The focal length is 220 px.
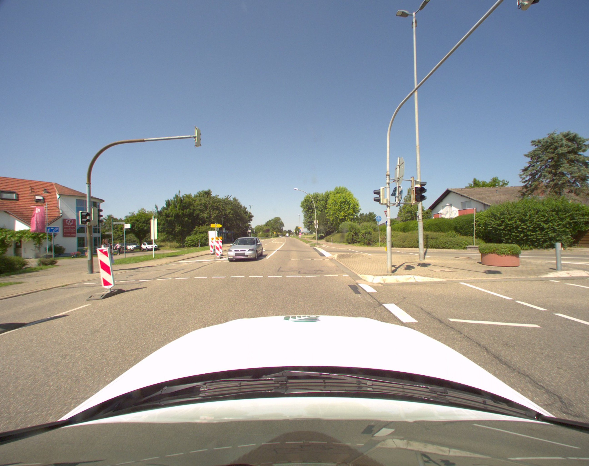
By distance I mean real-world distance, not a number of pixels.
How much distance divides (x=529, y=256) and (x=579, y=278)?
630 centimetres

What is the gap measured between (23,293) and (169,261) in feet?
27.0

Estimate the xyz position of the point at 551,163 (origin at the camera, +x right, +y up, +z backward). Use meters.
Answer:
(17.90, 4.76, -15.59)

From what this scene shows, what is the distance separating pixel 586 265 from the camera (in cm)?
861

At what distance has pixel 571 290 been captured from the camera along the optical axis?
5.49m

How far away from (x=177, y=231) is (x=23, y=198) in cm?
1744

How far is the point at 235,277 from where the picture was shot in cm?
784

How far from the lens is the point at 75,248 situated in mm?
29936

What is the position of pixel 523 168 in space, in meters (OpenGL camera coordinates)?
(18.02, 4.96, -17.68)

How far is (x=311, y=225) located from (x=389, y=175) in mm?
59997

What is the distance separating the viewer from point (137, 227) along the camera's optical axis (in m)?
40.9

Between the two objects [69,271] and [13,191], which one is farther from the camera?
[13,191]

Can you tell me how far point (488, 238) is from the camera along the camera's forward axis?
18348 millimetres

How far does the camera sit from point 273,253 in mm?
17451

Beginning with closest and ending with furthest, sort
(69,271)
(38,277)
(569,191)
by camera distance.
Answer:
1. (38,277)
2. (69,271)
3. (569,191)

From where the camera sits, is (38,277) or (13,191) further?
(13,191)

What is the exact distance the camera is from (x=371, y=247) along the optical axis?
69.9ft

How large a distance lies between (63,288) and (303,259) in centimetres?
1006

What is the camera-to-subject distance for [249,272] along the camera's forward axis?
8.80 meters

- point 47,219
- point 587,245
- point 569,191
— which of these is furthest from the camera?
point 47,219

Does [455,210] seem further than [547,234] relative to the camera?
Yes

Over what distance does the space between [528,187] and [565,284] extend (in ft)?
55.3

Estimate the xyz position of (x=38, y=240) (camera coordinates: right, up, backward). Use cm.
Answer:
(-3016, -106, -2554)
